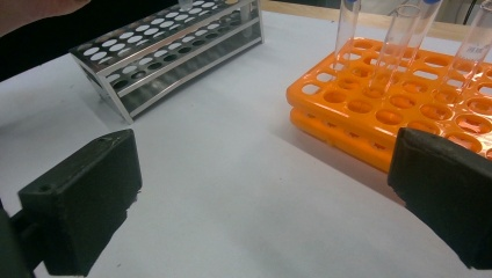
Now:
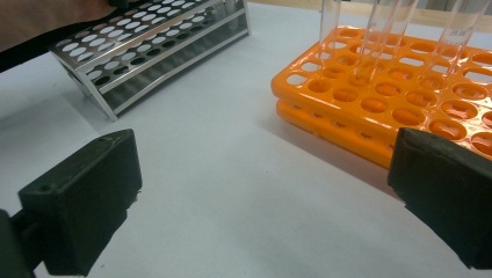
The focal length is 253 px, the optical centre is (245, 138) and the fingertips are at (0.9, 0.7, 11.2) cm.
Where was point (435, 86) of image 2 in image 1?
[449, 100]
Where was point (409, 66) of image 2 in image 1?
[423, 79]
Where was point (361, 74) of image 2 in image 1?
[375, 86]
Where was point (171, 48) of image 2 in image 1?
[187, 54]
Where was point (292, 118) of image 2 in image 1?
[306, 127]
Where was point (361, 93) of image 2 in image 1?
[375, 104]
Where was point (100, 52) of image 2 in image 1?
[119, 57]
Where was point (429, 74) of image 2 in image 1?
[443, 88]
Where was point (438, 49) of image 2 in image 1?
[453, 63]
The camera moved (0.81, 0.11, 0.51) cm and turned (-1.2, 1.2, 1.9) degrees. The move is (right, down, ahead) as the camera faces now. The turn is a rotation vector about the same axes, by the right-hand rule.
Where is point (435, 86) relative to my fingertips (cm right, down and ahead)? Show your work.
Same point in image 1: (449, 100)
Lens distortion: small
Corrected for the turn = (449, 100) rotated by (1.2, -1.2, -1.9) degrees = (440, 89)
Parallax in x = 440 - 435 = 5 px, too small to triangulate
Estimated depth ≈ 18.5 cm
Right of the camera ≈ 14.1 cm
Down from the camera ≈ -3.9 cm
From the fingertips = (right, down, depth) - fingertips = (14.1, -3.9, 18.5) - (0.9, 0.7, 11.2) = (13.2, -4.6, 7.3) cm
Would closing now pinch that exact spot? no
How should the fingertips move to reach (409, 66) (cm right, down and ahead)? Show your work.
Same point in image 1: (423, 79)
Lens distortion: small
Corrected for the turn = (423, 79) rotated by (1.2, -1.2, -1.9) degrees = (414, 69)
Parallax in x = 414 - 409 = 5 px, too small to triangulate
Estimated depth ≈ 20.3 cm
Right of the camera = (x - centre x) × depth / focal length = (409 - 245) × 20.3 / 253 = 13.2 cm
Down from the camera = (y - centre y) × depth / focal length = (66 - 138) × 20.3 / 253 = -5.8 cm
From the fingertips = (right, down, depth) - fingertips = (13.2, -5.8, 20.3) - (0.9, 0.7, 11.2) = (12.3, -6.5, 9.1) cm
Would closing now pinch that exact spot? no
